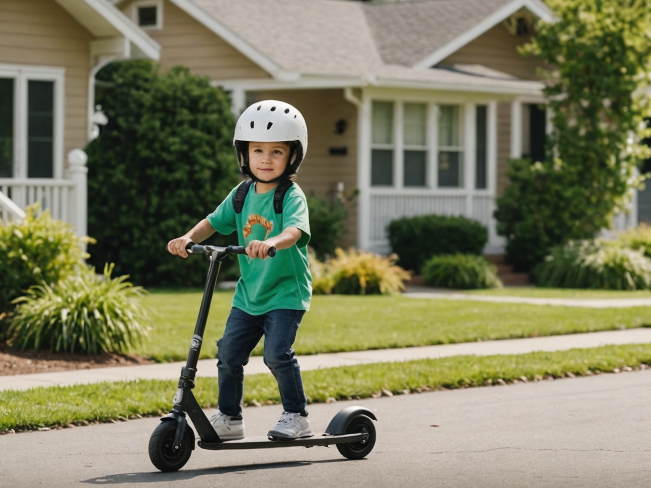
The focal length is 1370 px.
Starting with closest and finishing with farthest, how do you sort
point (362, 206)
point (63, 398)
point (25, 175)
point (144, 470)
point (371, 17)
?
point (144, 470) < point (63, 398) < point (25, 175) < point (362, 206) < point (371, 17)

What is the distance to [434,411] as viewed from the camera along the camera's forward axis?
30.9ft

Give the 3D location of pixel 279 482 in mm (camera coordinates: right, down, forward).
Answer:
(-225, 1163, 6711)

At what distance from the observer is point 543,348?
524 inches

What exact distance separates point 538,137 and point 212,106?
8799 mm

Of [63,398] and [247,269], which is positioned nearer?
[247,269]

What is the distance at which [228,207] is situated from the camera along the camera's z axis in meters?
7.26

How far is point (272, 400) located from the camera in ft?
31.8

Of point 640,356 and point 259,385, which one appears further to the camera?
point 640,356

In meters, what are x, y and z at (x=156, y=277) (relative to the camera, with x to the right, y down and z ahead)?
(-2.46, 0.49, 20.04)

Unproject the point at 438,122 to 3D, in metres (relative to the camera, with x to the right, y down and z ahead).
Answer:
(2.00, -2.15, 24.32)

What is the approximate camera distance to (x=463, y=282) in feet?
69.7

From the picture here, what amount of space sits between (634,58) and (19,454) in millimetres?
17813

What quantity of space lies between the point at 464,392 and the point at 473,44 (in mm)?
16259

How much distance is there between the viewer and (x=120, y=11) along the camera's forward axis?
24.2 m

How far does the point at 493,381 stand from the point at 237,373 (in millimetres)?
4313

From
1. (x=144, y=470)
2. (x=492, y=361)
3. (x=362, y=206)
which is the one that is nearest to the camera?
(x=144, y=470)

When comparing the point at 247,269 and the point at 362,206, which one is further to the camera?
the point at 362,206

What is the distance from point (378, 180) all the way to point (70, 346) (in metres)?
12.3

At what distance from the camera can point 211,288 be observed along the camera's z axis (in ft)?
22.7

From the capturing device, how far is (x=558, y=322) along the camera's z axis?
50.6 ft

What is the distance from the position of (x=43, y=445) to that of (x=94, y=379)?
112 inches

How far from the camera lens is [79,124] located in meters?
19.4
